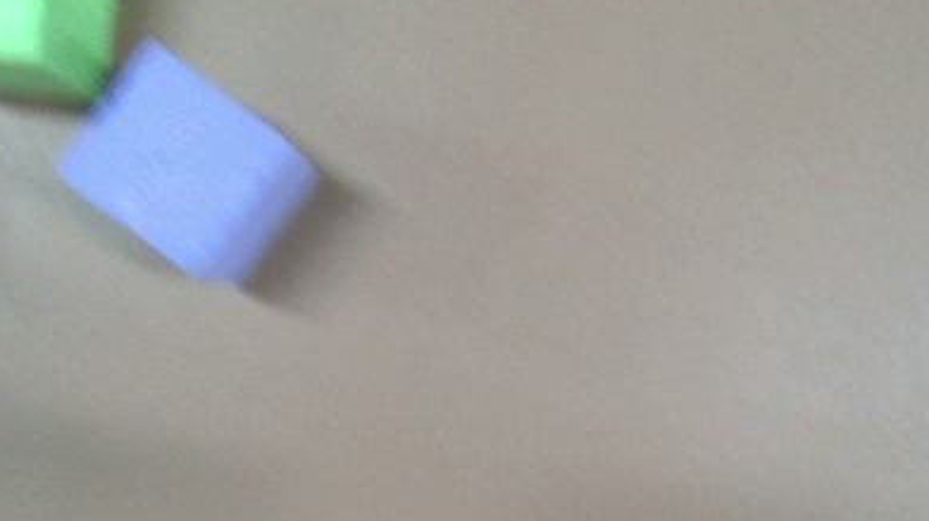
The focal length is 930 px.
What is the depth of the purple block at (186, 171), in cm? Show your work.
Real size ≈ 5.6 cm
Edges: (140, 233), (237, 104)
Size in the image = √((237 - 140)² + (233 - 104)²) = 161 px
Distance = focal length × real size / size in the image = 930 × 5.6 / 161 = 32.3 cm
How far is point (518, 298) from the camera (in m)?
0.387
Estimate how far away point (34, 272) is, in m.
0.375
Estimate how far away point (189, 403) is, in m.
0.381
